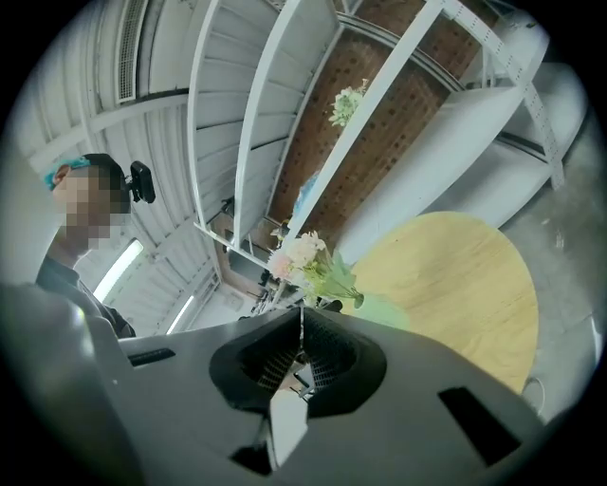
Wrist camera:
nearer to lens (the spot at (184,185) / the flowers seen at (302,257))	the flowers seen at (302,257)
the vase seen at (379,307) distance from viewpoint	0.2 meters
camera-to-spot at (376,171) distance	1.0 meters
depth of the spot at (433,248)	0.3 meters
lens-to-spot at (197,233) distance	2.8 meters
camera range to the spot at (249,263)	2.1 meters
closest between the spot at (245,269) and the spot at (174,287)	the spot at (245,269)
